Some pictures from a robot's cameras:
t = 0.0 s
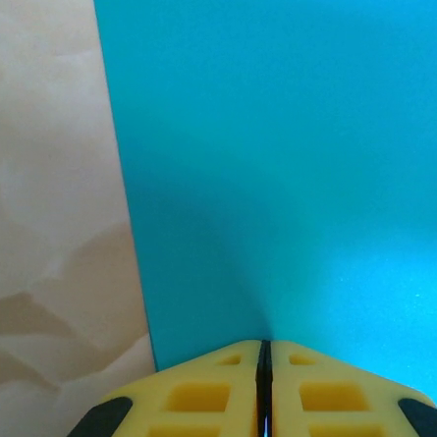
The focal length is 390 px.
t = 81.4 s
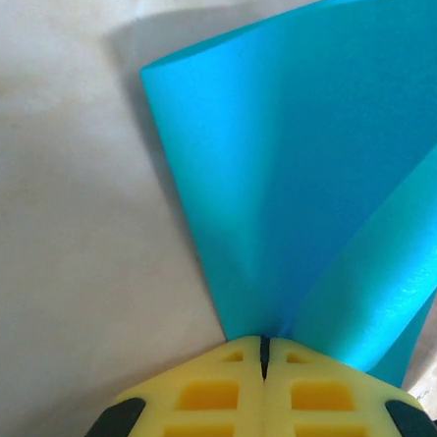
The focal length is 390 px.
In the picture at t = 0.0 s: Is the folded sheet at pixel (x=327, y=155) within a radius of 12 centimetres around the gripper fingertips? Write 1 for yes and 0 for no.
1

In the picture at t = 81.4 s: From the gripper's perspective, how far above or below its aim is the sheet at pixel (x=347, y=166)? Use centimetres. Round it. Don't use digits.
Up: five centimetres.

